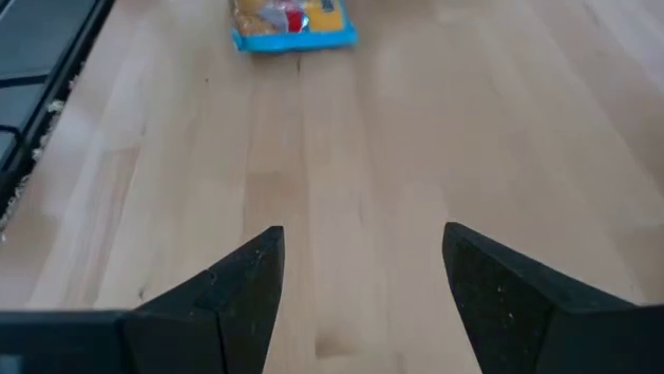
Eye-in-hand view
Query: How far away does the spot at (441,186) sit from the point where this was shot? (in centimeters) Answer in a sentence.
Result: The depth of the spot at (441,186) is 24.0 cm.
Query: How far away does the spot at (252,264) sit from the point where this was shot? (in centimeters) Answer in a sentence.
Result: The depth of the spot at (252,264) is 7.7 cm.
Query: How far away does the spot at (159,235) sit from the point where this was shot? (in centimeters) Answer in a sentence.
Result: The depth of the spot at (159,235) is 23.7 cm.
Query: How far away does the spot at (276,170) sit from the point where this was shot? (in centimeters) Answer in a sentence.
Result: The depth of the spot at (276,170) is 25.9 cm.
